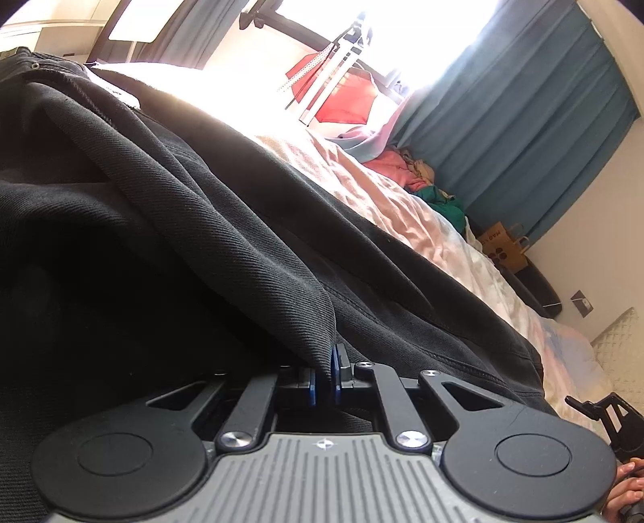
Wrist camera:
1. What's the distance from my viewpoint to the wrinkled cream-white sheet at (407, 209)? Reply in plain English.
I'd estimate 52.3 cm.
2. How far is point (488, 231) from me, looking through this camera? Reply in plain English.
Estimated at 173.9 cm.
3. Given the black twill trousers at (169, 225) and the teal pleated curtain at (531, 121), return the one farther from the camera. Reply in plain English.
The teal pleated curtain, I'd say.
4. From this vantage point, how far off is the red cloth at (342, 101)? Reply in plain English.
Maybe 116.8 cm.
